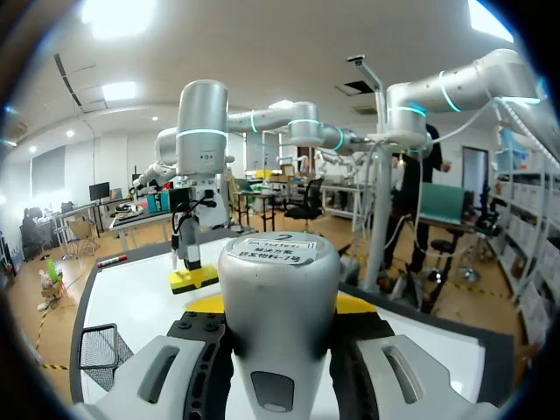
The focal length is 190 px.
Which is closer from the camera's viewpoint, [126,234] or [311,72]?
[311,72]

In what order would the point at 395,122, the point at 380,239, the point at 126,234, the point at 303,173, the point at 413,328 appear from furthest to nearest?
the point at 303,173 > the point at 126,234 > the point at 380,239 > the point at 395,122 > the point at 413,328

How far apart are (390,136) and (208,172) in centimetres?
47.7

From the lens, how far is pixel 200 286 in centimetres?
32.9

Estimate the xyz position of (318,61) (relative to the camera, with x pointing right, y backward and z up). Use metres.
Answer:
(0.483, -1.904, 2.193)

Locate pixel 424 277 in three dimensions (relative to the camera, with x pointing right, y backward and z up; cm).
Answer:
(138.0, -137.0, -60.2)

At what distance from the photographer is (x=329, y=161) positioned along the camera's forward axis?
3682 millimetres

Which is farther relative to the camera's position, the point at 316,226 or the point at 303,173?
the point at 303,173

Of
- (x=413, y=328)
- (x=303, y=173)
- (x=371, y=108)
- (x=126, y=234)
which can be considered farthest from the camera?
(x=303, y=173)

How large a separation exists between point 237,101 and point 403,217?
3.840 metres

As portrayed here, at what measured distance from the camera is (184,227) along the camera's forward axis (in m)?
0.293

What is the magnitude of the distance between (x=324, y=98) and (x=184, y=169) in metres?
3.964

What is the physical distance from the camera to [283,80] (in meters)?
2.584

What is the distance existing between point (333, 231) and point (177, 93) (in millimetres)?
3832

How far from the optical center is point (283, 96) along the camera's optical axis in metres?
3.266

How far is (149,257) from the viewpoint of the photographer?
532mm

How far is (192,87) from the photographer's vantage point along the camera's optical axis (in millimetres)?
247

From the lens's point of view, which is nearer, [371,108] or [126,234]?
[126,234]

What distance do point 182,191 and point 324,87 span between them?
11.574 ft

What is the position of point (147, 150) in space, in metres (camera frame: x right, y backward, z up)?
(-3.611, -3.661, 1.757)

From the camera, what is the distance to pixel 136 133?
3.315 m

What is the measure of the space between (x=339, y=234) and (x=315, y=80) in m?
2.684

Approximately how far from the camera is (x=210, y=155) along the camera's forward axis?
0.950ft
